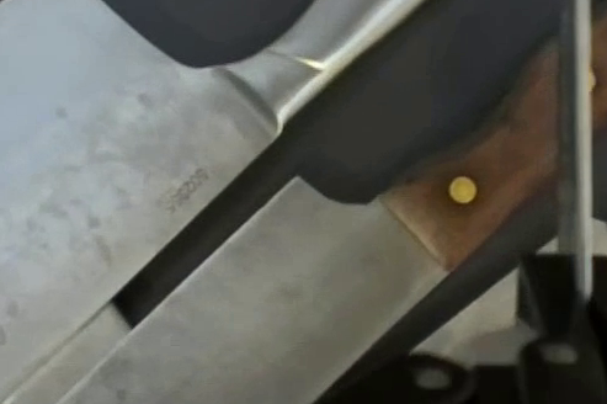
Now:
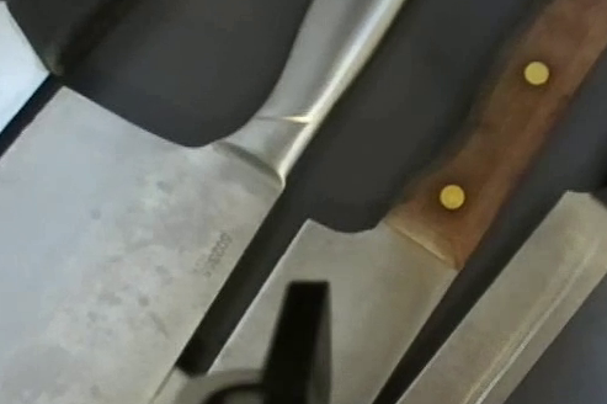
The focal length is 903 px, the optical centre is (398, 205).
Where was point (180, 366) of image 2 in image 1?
[115, 302]
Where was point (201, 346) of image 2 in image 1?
[144, 286]
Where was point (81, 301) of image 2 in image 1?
[22, 204]
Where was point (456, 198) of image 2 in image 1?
[466, 193]
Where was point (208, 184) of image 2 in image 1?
[196, 110]
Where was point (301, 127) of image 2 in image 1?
[314, 73]
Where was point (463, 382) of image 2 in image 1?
hidden
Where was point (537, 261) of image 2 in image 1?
hidden
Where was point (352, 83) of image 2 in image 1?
[380, 40]
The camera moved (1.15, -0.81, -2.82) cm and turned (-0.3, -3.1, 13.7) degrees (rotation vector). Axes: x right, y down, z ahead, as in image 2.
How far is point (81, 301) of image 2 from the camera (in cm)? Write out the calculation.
Match in image 1: (22, 204)
Lens distortion: small
Without the rotation = (22, 204) rotated by (0.3, 3.1, -13.7) degrees = (87, 281)
Shift in y = 281 - 301 = -20 px
Pixels from centre = 281 - 205 = 76 px
Depth = (focal length · move down - pixels from centre · move ahead) / shift = (903 · (-0.81) - 76 · (-2.82)) / (-20) = (-731.43 - (-214.32)) / (-20) = -517.11 / (-20) = 25.9 cm
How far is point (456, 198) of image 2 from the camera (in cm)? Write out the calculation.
Match in image 1: (466, 193)
Lens distortion: small
Without the rotation = (466, 193) rotated by (0.3, 3.1, -13.7) degrees = (510, 167)
Shift in x = 510 - 456 = 54 px
Pixels from centre = 510 - 398 = 112 px
Depth = (focal length · move right - pixels from centre · move ahead) / shift = (903 · 1.15 - 112 · (-2.82)) / 54 = (1038.45 - (-315.84)) / 54 = 1354.29 / 54 = 25.1 cm
